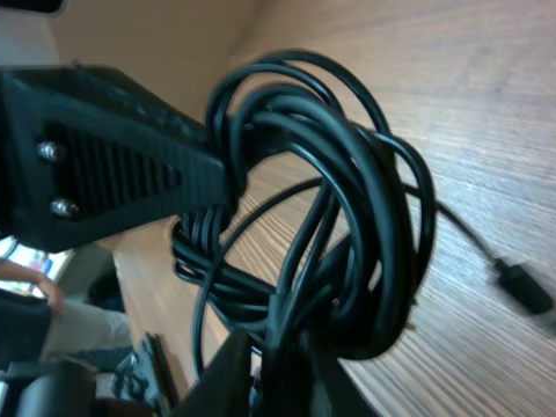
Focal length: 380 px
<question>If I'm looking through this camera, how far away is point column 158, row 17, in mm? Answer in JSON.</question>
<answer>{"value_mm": 753}</answer>
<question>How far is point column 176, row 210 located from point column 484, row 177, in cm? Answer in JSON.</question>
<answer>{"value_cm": 22.4}</answer>
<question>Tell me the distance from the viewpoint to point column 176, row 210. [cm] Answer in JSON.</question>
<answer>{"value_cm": 13.0}</answer>
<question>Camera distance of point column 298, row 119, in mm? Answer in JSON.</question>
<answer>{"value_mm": 106}</answer>
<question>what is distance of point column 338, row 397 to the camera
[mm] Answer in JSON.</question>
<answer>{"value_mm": 60}</answer>
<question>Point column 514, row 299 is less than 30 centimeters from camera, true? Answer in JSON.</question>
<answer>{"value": true}</answer>
